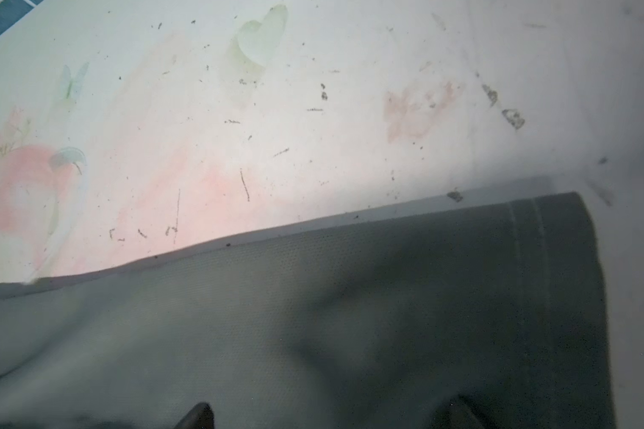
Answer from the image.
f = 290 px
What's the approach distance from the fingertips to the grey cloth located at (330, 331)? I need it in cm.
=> 2.0
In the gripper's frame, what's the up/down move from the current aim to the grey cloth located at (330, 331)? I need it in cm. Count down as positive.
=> -1.4
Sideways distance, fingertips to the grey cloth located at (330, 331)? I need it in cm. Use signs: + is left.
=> -0.3
